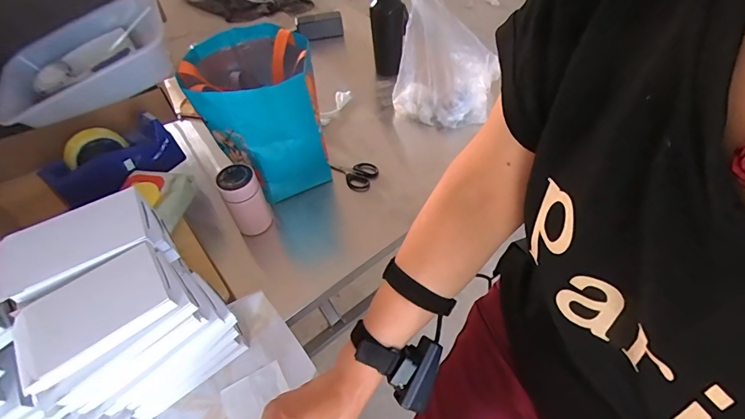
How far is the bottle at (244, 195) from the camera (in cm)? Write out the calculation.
Edge pixels: (228, 165), (262, 233)
True size ≈ 13.4 cm
Size in pixels = √((262 − 228)² + (233 − 165)²) = 76 px
Focal length ≈ 400 px
Depth = focal length × true size ÷ size in pixels = 400 × 13.4 ÷ 76 = 70.5 cm
